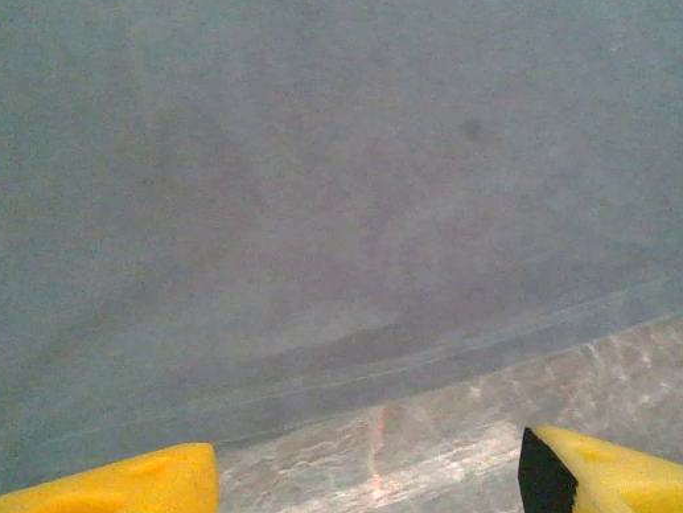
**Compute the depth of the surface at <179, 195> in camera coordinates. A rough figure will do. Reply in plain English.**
Maybe 22 centimeters.

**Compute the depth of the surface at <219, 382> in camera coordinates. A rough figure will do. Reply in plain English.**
Maybe 22 centimeters.

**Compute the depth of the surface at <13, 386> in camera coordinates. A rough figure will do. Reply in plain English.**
Maybe 20 centimeters.

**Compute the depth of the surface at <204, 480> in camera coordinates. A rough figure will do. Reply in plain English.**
Maybe 8 centimeters.

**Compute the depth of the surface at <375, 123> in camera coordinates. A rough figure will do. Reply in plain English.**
Maybe 24 centimeters.

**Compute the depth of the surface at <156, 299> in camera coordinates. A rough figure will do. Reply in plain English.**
Maybe 22 centimeters.

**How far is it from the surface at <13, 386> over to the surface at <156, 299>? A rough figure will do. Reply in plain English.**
I get 6 centimeters.

